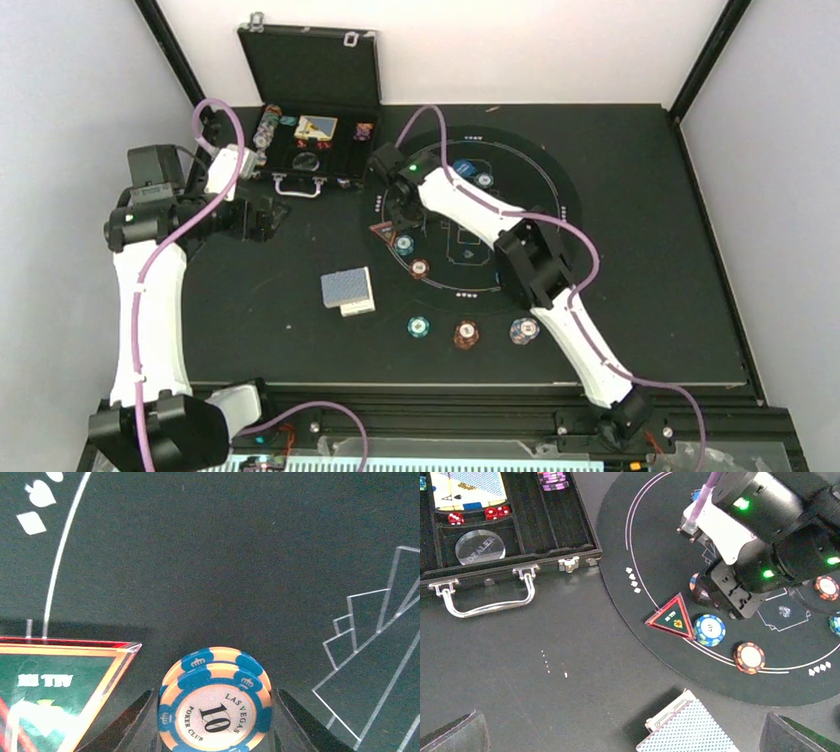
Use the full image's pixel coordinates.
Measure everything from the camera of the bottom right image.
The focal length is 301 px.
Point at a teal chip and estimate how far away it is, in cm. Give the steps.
Position in the image: (710, 630)
Opposite edges: (708, 614), (711, 647)
Size in the image = sqrt((711 - 708)^2 + (647 - 614)^2) = 33 px
Actual size: about 4.3 cm
Distance = focal length * actual size / size in the image = 301 * 4.3 / 33 = 39.2 cm
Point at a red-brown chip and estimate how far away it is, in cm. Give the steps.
Position in the image: (749, 656)
Opposite edges: (738, 645), (758, 669)
Size in the image = sqrt((758 - 738)^2 + (669 - 645)^2) = 31 px
Actual size: about 4.0 cm
Distance = focal length * actual size / size in the image = 301 * 4.0 / 31 = 38.8 cm
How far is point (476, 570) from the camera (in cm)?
36.2
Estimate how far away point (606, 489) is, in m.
0.48
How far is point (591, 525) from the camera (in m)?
0.41
